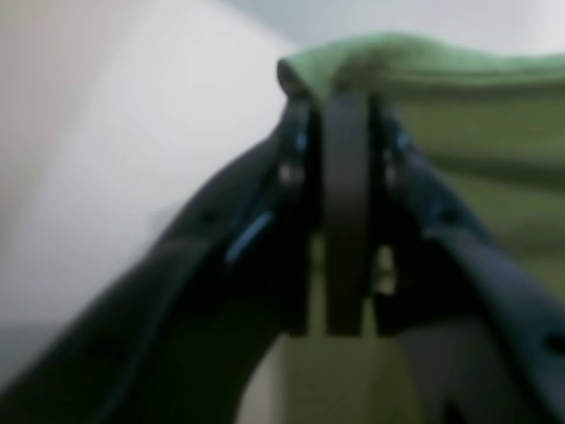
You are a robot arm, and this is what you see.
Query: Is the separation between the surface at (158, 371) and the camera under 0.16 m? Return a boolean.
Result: True
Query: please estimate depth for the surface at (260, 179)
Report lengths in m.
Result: It's roughly 0.096 m from the lens.
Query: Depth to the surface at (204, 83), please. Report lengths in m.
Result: Estimated at 0.264 m.
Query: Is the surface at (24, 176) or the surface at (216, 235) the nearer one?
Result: The closer one is the surface at (216, 235).
